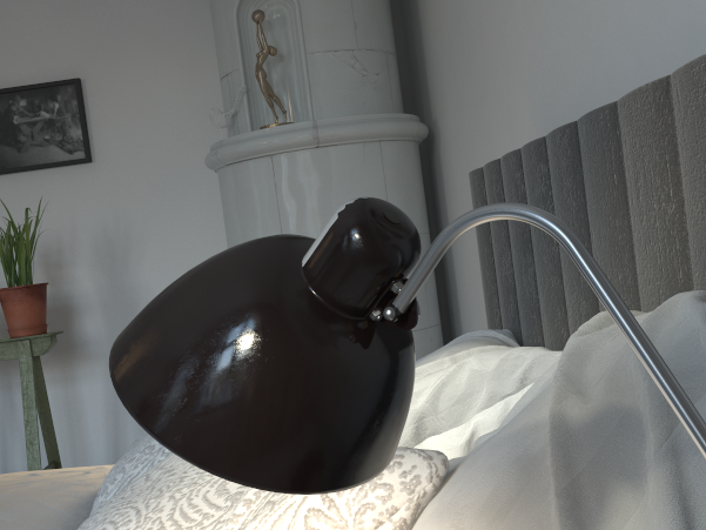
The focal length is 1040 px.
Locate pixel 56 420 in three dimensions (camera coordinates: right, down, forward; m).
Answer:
(-1.18, 0.62, 4.05)

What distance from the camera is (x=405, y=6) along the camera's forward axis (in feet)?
13.2

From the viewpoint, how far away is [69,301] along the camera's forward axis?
405 cm

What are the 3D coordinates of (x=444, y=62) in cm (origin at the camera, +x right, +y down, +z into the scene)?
(28, -63, 333)

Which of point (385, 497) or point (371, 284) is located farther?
point (385, 497)

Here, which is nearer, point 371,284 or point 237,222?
point 371,284

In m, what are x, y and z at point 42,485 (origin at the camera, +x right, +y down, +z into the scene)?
(-0.52, 0.37, 1.70)

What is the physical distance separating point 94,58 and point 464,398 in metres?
3.17

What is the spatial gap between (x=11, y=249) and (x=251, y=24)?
1.13 m

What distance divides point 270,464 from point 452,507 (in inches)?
15.7

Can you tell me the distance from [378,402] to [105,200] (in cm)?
373

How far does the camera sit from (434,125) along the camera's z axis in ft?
12.1

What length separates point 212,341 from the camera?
469 mm

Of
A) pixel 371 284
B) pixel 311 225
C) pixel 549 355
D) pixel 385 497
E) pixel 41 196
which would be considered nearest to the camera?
pixel 371 284

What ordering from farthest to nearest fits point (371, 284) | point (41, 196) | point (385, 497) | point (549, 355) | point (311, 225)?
point (41, 196) > point (311, 225) > point (549, 355) > point (385, 497) > point (371, 284)

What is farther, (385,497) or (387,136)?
(387,136)

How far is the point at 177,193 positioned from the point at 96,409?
3.02ft

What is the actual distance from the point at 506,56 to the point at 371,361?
2.10m

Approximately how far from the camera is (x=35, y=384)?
12.0ft

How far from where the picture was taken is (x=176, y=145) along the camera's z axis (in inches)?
161

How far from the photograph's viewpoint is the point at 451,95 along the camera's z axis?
328 centimetres

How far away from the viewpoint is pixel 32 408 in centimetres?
350

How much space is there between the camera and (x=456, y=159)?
131 inches
